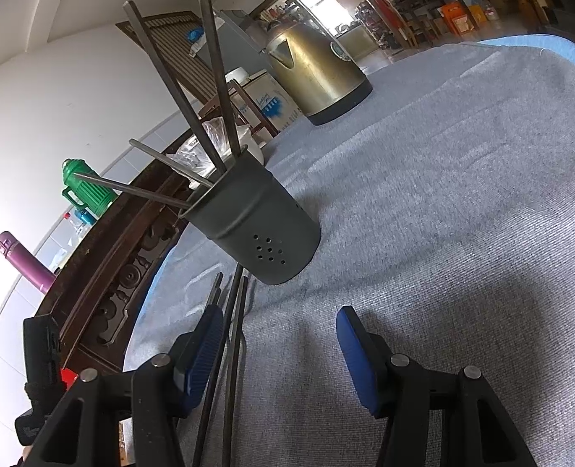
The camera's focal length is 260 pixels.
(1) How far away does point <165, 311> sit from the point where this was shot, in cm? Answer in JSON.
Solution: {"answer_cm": 37}
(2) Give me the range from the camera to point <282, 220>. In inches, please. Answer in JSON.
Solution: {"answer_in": 8}
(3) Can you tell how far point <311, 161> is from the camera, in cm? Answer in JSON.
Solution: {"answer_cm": 37}
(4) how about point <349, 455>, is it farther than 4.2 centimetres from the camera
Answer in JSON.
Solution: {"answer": true}
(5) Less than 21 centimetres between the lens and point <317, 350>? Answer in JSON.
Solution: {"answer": true}
